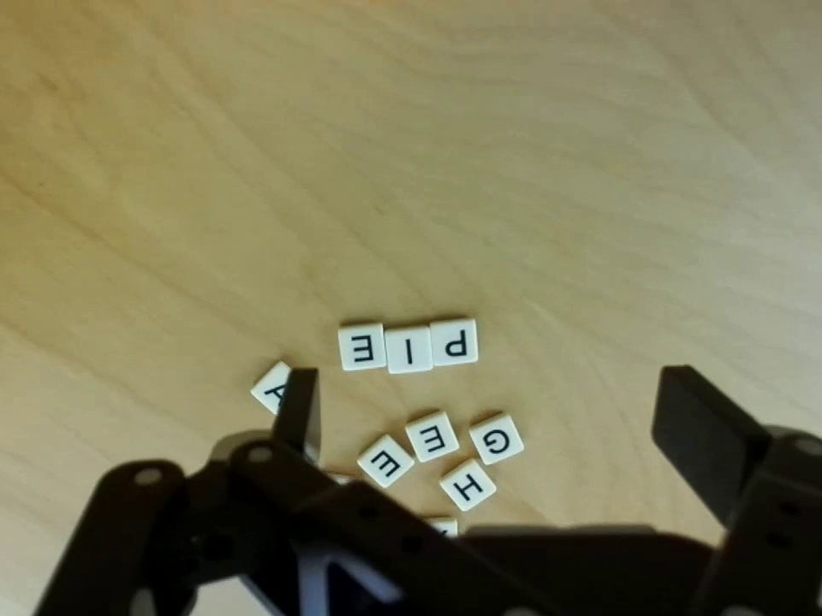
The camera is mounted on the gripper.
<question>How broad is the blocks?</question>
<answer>Something like 1.9 centimeters.</answer>
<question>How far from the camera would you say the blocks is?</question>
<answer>Approximately 26.9 centimeters.</answer>
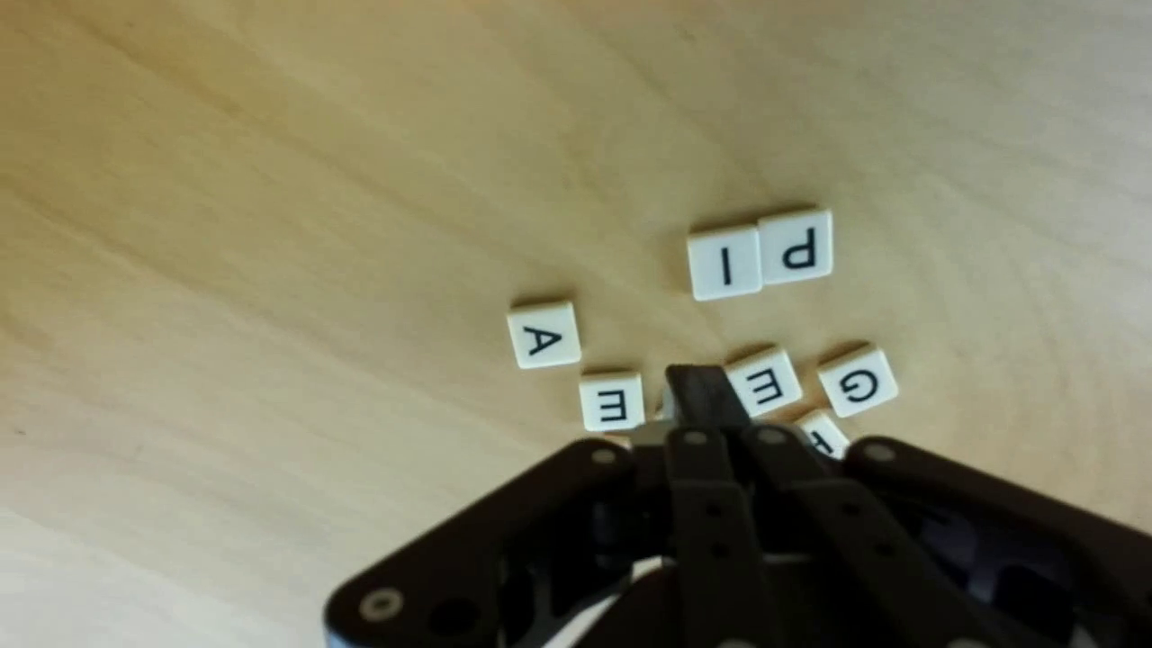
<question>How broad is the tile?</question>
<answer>Something like 1.9 centimeters.</answer>
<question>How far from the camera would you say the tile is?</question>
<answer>Approximately 18.9 centimeters.</answer>
